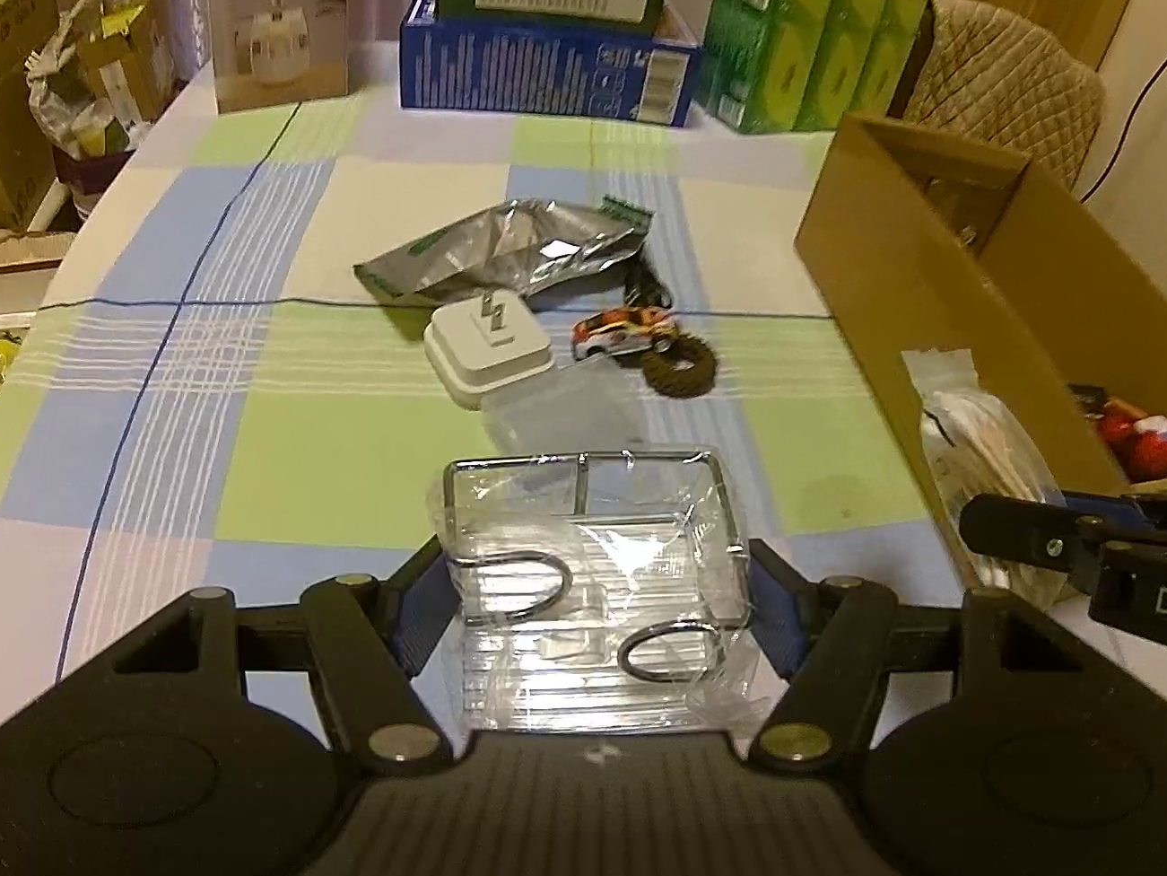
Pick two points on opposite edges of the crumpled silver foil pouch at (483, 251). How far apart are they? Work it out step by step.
Physical size ≈ 18.9 cm
Edge pixels: (363, 262), (647, 238)
Apparent size = √((647 - 363)² + (262 - 238)²) = 285 px
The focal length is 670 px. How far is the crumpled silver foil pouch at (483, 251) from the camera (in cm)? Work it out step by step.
Distance = focal length × physical size / apparent size = 670 × 18.9 / 285 = 44.4 cm
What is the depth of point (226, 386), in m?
0.347
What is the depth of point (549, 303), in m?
0.435
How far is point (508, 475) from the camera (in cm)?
14.7
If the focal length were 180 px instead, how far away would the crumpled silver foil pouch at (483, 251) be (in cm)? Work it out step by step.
Distance = focal length × physical size / apparent size = 180 × 18.9 / 285 = 11.9 cm
